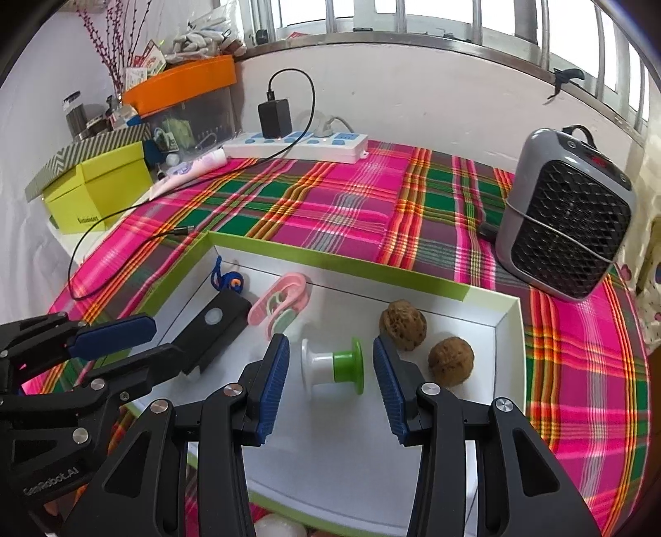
Prompt: Which is the closer of the two, pixel (434, 100) or pixel (229, 215)?
Response: Pixel (229, 215)

Prompt: how much further back is pixel (151, 255) compared to pixel (454, 296)
Response: ~8.8 centimetres

Prompt: Is pixel (263, 424) in front of pixel (351, 372), as seen from the camera?
Response: Yep

Prompt: How far is pixel (351, 372) away from pixel (151, 255)?
Response: ~25.1 centimetres

Prompt: How far does pixel (388, 220) lie from the point of view of this shot?
Response: ~23.9 centimetres

Prompt: I'm wondering how far pixel (263, 424) is from pixel (229, 215).
Response: ~24.9 centimetres

Prompt: What is the Euclidean distance between pixel (388, 220) and pixel (434, 100)?
Response: ~32.2 centimetres

